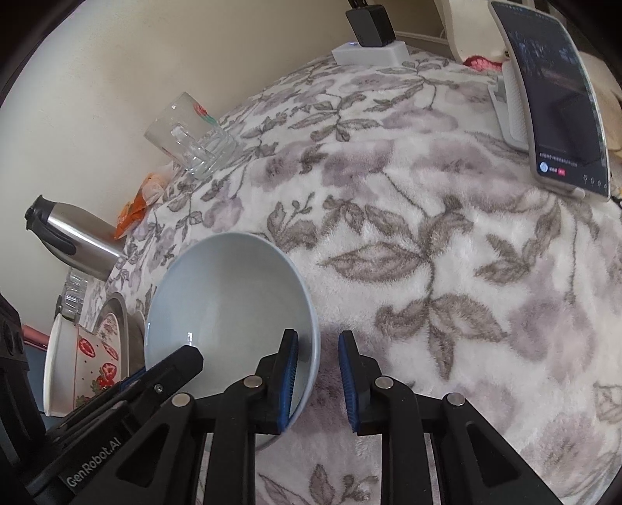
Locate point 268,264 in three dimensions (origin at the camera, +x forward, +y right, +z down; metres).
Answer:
(0.128, -0.026, -0.005)

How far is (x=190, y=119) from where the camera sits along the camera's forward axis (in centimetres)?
21.6

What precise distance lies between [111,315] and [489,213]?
1.165 feet

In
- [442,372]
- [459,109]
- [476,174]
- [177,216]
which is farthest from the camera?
[177,216]

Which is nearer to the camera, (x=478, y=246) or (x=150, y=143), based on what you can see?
(x=478, y=246)

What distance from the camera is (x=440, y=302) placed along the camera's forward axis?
111mm

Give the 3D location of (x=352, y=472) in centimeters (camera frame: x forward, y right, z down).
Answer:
(9.6, 2.0, 10.9)

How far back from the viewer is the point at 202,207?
25.6 cm

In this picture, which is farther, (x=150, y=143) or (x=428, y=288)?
(x=150, y=143)

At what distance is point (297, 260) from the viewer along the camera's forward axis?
162 mm

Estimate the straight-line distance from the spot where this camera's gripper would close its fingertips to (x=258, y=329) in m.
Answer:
0.039

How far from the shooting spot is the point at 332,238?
15.5 centimetres

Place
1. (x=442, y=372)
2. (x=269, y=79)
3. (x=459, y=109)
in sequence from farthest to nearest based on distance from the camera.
1. (x=269, y=79)
2. (x=459, y=109)
3. (x=442, y=372)

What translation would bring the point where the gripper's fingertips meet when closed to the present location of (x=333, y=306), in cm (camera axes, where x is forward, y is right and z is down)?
(0.9, 1.0, -1.8)

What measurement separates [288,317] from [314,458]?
0.087m

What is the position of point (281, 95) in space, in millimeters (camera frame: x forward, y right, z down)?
(299, -54, -283)

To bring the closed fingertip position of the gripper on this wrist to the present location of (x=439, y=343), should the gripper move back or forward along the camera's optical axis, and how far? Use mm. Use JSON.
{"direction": "back", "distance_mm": 24}

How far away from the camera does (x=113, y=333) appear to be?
0.704ft

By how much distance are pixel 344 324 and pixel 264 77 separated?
1.690 ft

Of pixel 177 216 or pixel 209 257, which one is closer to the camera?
pixel 209 257

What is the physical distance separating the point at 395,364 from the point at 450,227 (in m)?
0.083

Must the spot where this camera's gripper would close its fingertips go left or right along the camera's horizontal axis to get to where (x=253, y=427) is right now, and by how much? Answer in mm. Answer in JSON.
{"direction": "left", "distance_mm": 20}

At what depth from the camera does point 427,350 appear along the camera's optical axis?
4.19 inches

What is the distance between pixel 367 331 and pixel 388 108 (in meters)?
0.204

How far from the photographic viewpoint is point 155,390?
9.2 centimetres

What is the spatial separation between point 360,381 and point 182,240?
0.259 meters

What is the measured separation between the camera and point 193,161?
0.866ft
